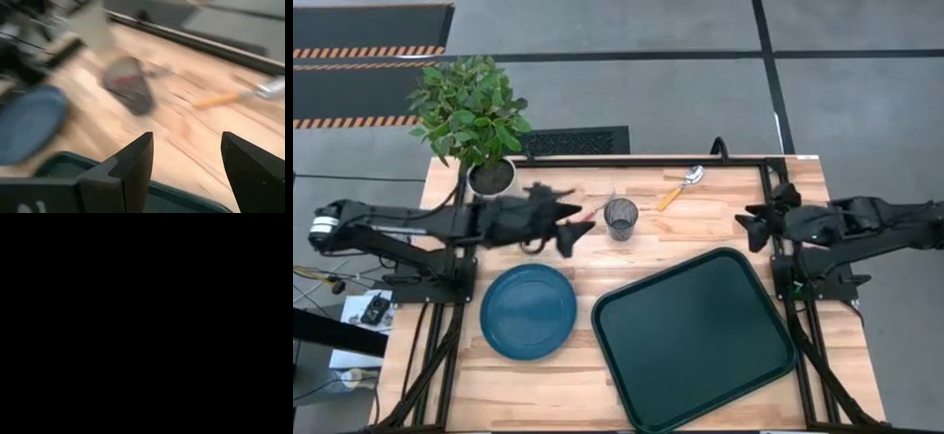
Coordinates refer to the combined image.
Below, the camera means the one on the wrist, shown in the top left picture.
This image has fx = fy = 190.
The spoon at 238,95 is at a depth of 16 inches.
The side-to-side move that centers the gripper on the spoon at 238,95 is 5 inches right.
